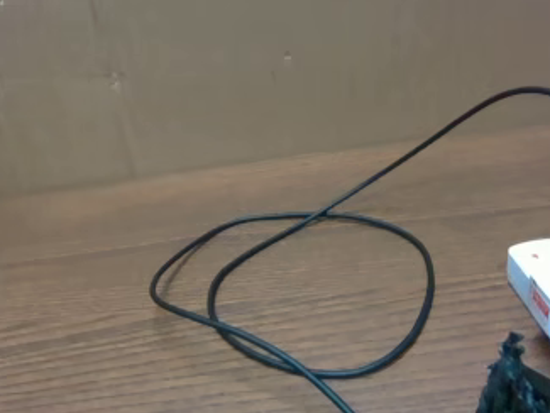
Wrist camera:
How do the spot at pixel (x=429, y=203) and the spot at pixel (x=357, y=286) compare, which is closer to the camera? The spot at pixel (x=357, y=286).
How do the spot at pixel (x=395, y=29) and the spot at pixel (x=320, y=373) compare, which is closer to the camera? The spot at pixel (x=320, y=373).
How do the spot at pixel (x=139, y=39) and the spot at pixel (x=407, y=329) compare, which is closer to the camera? The spot at pixel (x=407, y=329).
I'd like to know the distance between the spot at pixel (x=9, y=119) and the spot at pixel (x=395, y=29). 44.5 centimetres.
From the viewpoint of this shot, is the spot at pixel (x=9, y=119) under 140 centimetres away? Reply YES or NO. YES.
How far is it from the spot at pixel (x=357, y=286) over to the spot at pixel (x=139, y=39)? 35.5 centimetres.
